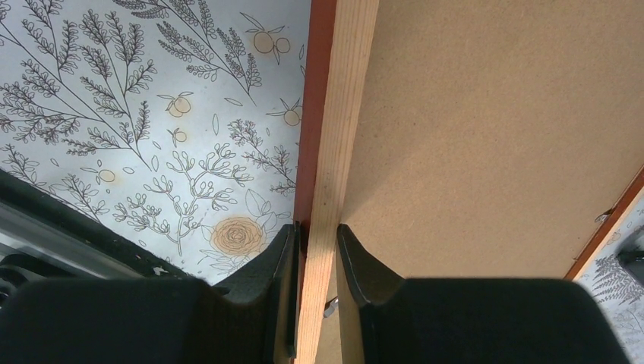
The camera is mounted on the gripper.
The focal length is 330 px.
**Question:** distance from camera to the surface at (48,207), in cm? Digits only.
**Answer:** 21.1

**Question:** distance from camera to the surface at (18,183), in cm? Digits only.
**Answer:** 19.9

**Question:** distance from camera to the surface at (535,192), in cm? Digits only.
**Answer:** 25.1

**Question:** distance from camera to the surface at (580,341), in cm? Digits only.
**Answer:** 3.0

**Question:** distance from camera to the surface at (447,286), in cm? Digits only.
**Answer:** 3.4

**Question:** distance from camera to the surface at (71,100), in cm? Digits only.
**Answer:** 17.9

